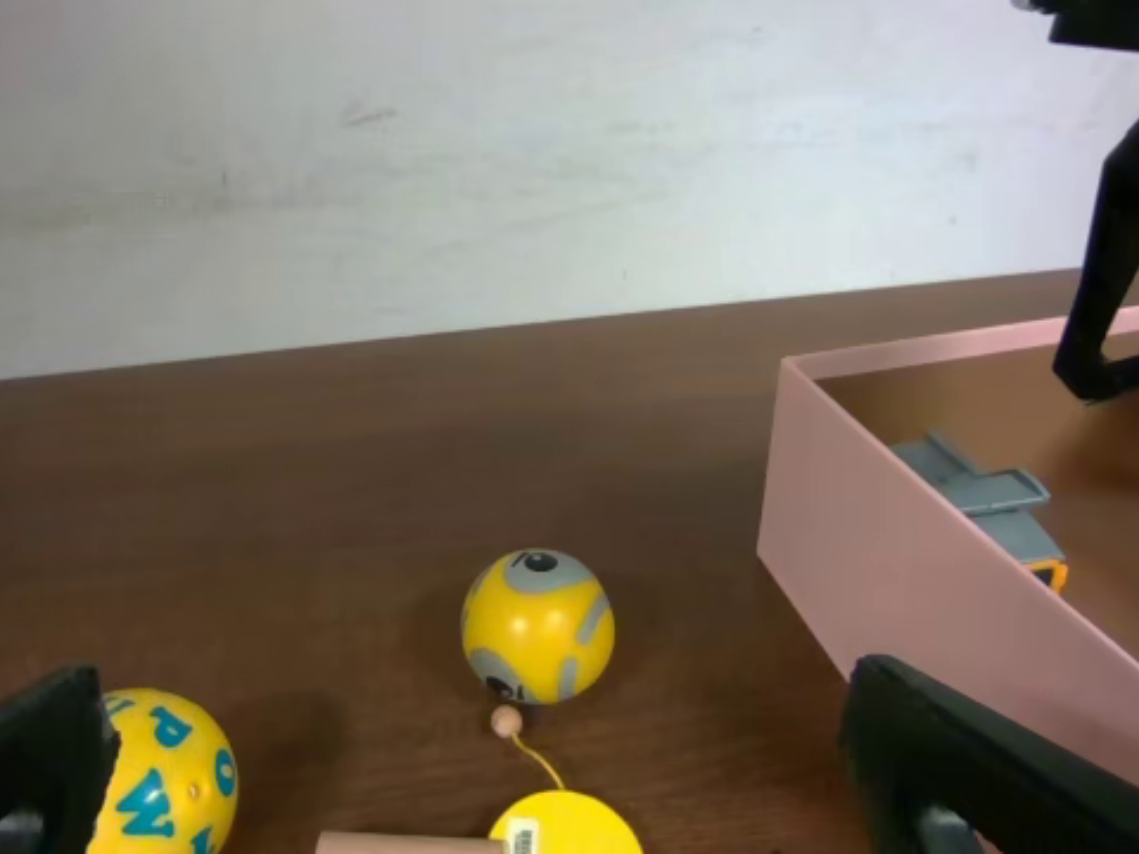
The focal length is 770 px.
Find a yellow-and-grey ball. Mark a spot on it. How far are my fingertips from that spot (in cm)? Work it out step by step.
Where the fingertips would meet: at (478, 701), depth ≈ 9.5 cm
Yellow-and-grey ball: at (537, 615), depth ≈ 26.8 cm
Ahead = object depth − fingertip depth = 26.8 − 9.5 = 17.3 cm
Right of the fingertips ≈ 1.9 cm
Down from the fingertips ≈ 3.1 cm
Straight-line distance = √(ahead² + right² + down²) = √(17.3² + 1.9² + 3.1²) = 17.7 cm
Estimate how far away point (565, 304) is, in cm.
62.0
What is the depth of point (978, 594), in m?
0.21
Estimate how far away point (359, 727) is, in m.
0.30
